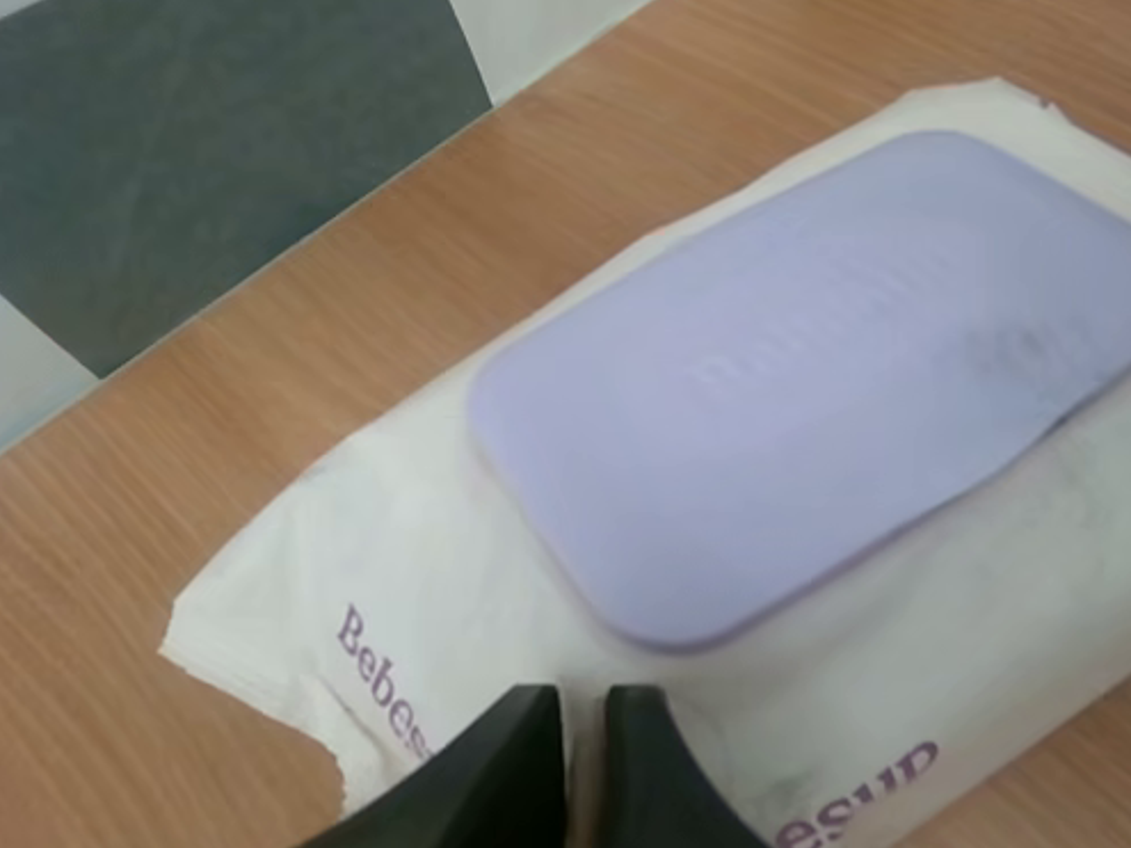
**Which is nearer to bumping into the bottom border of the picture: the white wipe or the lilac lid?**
the white wipe

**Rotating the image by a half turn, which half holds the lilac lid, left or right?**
left

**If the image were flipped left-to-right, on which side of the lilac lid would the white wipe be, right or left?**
right

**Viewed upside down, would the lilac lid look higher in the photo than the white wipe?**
no

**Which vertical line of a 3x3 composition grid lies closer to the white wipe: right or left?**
left

